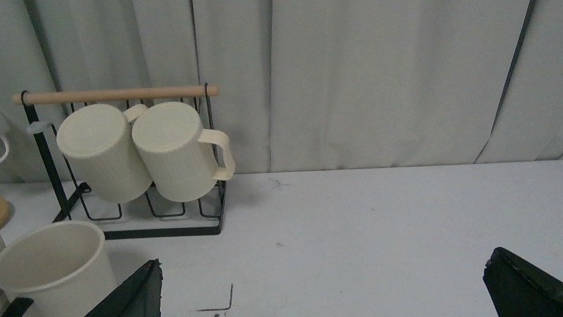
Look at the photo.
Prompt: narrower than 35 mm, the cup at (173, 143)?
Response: No

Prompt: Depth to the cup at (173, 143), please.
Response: 418 mm

